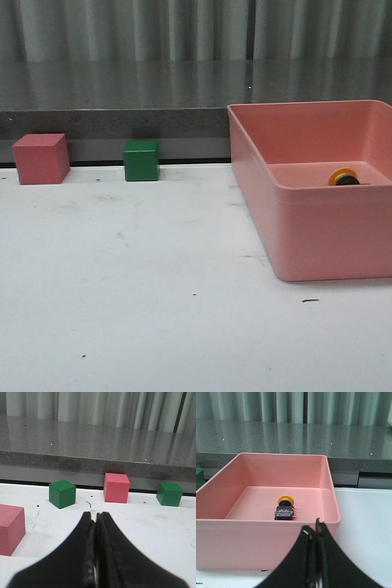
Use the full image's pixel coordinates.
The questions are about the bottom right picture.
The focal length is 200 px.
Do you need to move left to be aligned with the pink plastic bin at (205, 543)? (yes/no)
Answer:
Yes
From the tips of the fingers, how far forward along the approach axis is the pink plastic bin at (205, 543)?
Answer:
Something like 14.5 cm.
